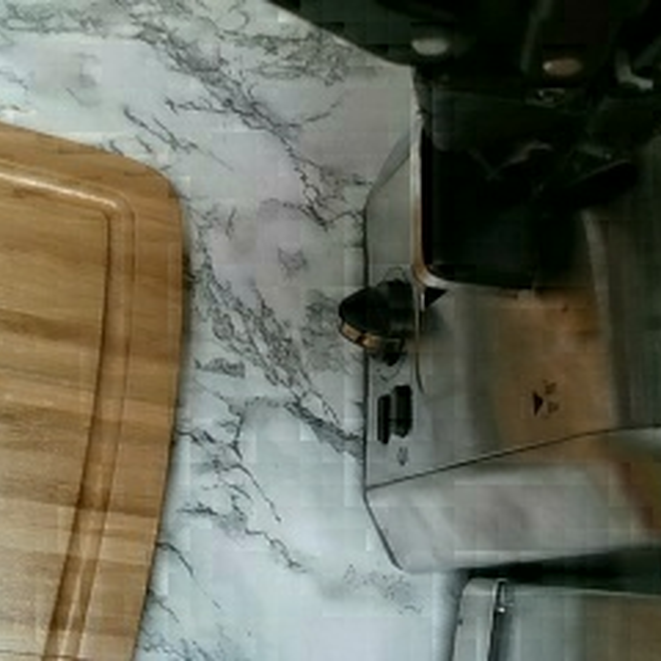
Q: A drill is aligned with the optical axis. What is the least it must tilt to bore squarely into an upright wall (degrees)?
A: ~68 degrees.
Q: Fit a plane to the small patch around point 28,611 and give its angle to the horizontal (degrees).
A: ~1 degree.
